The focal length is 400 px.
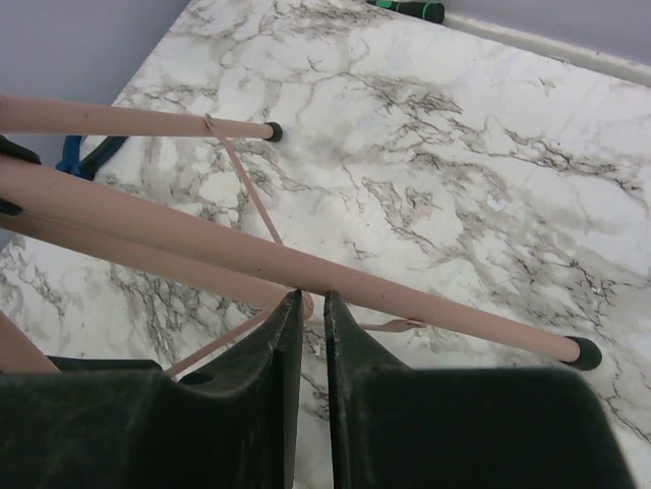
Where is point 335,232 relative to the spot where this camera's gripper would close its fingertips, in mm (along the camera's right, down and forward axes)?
(12, -32, 202)

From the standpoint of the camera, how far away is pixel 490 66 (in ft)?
1.119

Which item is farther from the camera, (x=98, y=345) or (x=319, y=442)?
(x=98, y=345)

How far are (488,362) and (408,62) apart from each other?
0.276m

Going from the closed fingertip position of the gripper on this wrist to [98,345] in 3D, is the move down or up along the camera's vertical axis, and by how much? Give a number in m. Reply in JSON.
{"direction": "down", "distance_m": 0.086}

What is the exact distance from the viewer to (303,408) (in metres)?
0.315

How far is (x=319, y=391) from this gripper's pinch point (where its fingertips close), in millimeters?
190

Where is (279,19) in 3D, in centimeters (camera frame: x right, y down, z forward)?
(-5.8, -26.8, 46.6)

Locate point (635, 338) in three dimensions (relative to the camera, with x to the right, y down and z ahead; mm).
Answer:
(191, 57, 245)

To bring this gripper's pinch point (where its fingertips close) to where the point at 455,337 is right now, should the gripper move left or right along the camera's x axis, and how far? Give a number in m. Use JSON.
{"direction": "right", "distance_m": 0.097}

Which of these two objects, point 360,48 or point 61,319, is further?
point 61,319

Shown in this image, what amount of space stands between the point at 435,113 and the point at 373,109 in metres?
0.059

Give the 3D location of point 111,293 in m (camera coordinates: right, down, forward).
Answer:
(-0.241, 0.051, 0.438)

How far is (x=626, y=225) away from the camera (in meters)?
0.266

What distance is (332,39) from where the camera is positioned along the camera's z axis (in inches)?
16.71

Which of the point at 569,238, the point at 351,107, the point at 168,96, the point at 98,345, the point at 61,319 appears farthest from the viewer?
the point at 168,96

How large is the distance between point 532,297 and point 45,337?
51.2 centimetres

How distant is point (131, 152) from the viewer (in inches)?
19.65

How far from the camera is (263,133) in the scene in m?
0.388

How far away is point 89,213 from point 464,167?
0.901 feet

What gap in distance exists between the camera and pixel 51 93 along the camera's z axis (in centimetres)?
52.7

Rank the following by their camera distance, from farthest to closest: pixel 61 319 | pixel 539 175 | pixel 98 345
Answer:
pixel 61 319, pixel 98 345, pixel 539 175

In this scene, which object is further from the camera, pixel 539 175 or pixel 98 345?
pixel 98 345

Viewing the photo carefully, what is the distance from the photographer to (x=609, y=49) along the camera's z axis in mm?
304

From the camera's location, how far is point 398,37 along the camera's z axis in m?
0.390

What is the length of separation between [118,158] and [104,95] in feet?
0.449

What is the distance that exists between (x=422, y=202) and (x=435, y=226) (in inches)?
0.97
